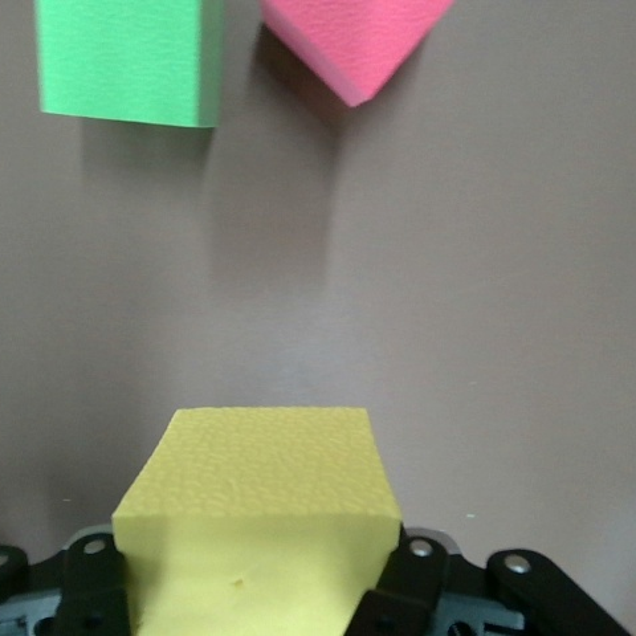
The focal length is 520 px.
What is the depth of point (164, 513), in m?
0.107
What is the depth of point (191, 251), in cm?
28.1
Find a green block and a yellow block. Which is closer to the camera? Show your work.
Green block: pixel (129, 60), depth ≈ 19.3 cm
Yellow block: pixel (255, 526), depth ≈ 10.7 cm
Comparison: 10.7 < 19.3
Closer: yellow block
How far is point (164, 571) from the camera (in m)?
0.110
